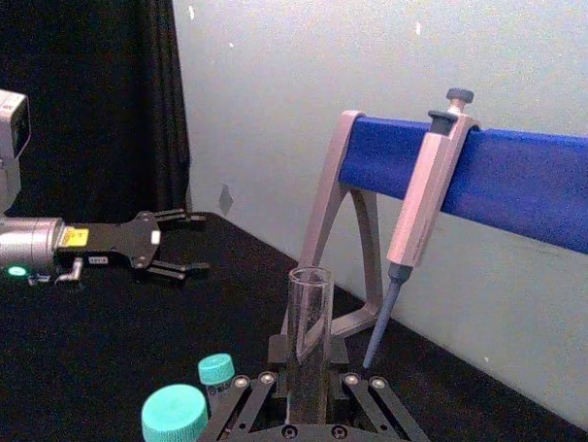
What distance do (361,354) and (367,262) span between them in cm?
11.1

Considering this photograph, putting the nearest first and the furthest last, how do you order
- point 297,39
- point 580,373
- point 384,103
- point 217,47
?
1. point 580,373
2. point 384,103
3. point 297,39
4. point 217,47

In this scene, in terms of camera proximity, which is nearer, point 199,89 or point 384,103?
point 384,103

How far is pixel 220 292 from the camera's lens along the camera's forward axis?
57.4 cm

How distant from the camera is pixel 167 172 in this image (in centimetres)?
100.9

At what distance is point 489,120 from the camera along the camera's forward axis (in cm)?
38.5

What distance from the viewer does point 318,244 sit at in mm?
405

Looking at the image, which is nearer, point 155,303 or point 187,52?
point 155,303

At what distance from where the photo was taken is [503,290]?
400 millimetres

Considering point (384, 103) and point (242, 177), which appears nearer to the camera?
point (384, 103)

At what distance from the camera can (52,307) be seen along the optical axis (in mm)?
517

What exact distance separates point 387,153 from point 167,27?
32.19 inches

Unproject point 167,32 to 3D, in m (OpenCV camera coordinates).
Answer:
(-0.312, -0.464, 0.937)

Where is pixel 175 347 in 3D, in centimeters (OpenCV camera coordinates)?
(-14.0, 14.9, 44.6)

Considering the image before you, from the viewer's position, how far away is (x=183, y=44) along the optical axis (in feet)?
3.037

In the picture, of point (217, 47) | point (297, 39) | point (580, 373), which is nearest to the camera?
point (580, 373)

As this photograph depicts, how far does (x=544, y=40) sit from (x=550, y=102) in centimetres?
5.3

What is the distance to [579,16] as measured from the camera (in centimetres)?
31.3

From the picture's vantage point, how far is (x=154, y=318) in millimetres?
502

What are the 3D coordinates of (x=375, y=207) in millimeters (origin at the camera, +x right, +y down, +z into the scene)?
(94, -16, 445)

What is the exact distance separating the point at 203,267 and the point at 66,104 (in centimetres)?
71.3

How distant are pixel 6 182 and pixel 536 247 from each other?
0.484m

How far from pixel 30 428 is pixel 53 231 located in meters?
0.178
